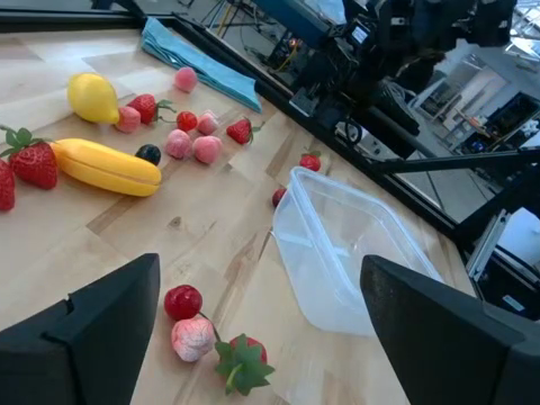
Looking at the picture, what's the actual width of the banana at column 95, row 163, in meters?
0.04 m
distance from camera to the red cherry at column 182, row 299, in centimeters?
29 cm
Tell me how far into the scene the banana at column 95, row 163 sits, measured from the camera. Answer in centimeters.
33 cm
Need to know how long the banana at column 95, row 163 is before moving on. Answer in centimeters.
10 cm
